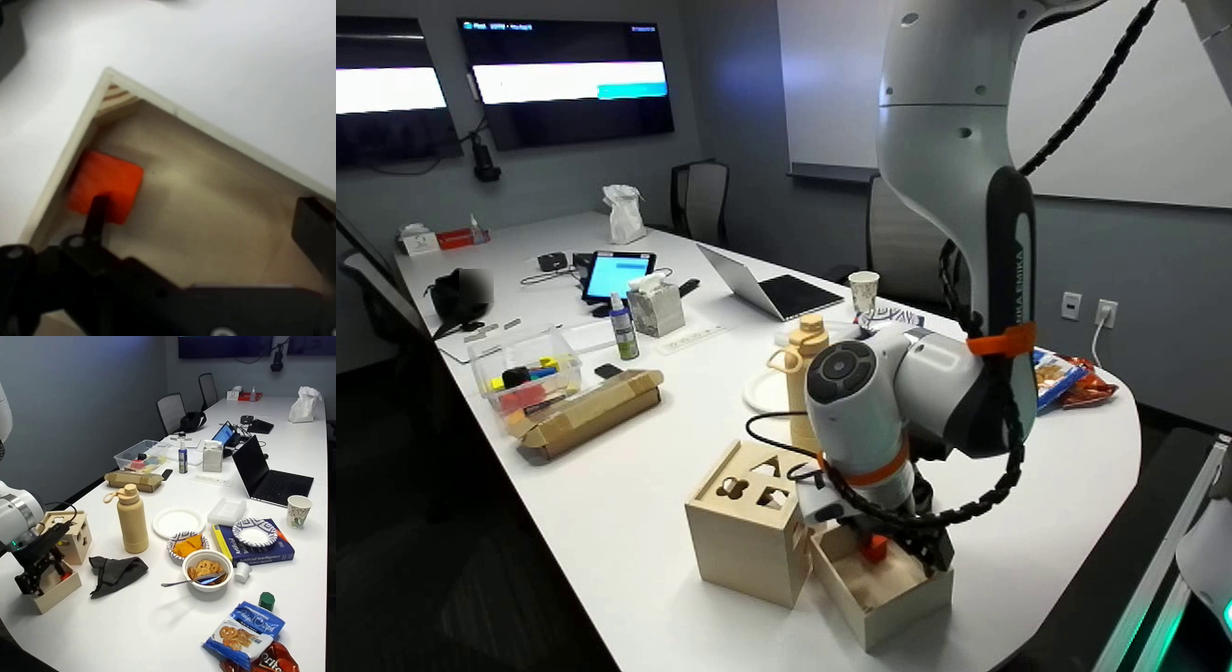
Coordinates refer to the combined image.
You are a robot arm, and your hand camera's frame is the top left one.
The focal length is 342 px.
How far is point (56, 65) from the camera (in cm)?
18.8
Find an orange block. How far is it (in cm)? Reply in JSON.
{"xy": [110, 179], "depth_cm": 17.4}
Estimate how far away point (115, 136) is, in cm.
19.1
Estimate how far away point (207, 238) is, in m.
0.198
